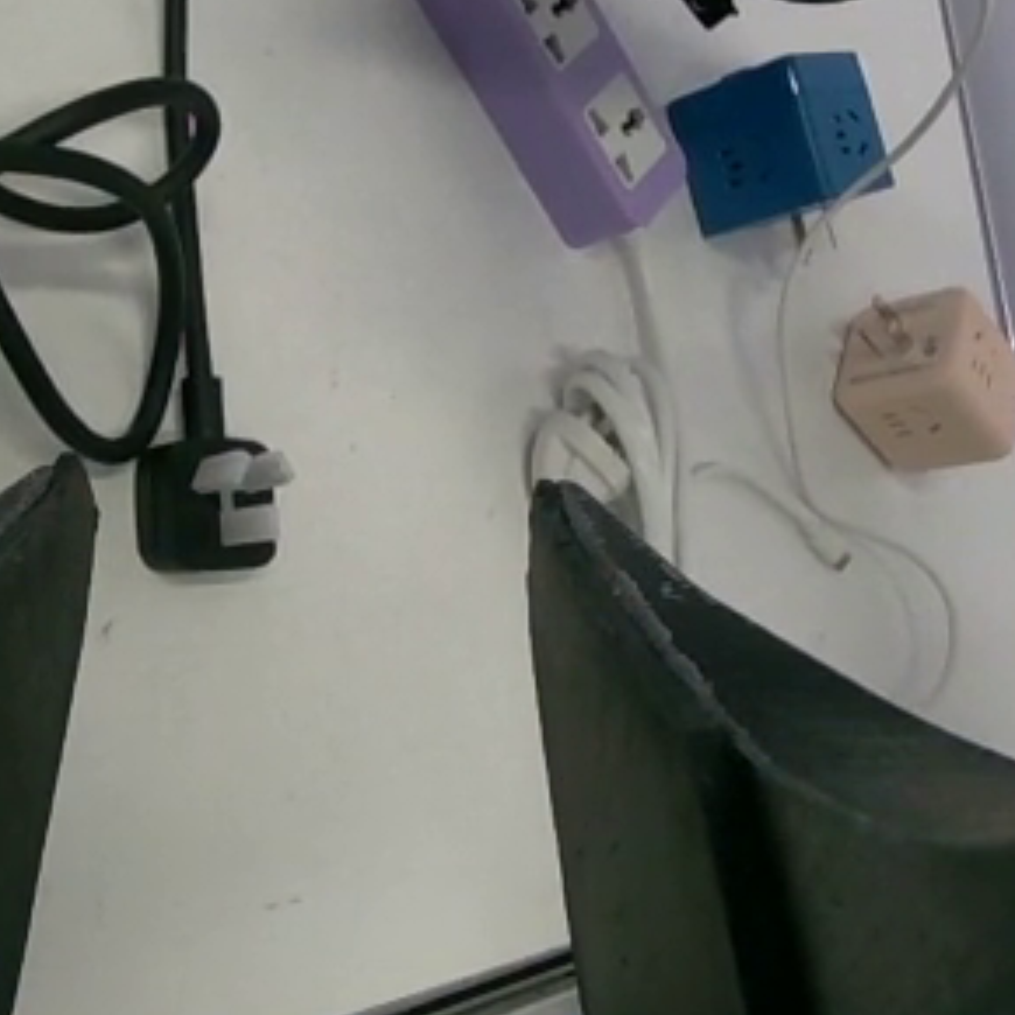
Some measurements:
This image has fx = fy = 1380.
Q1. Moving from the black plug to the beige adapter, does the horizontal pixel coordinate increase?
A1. Yes

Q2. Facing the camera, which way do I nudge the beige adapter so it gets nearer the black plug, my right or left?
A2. Right

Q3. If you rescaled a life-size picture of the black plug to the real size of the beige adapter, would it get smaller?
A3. No

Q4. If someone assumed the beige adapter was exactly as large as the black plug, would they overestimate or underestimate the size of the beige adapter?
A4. Underestimate

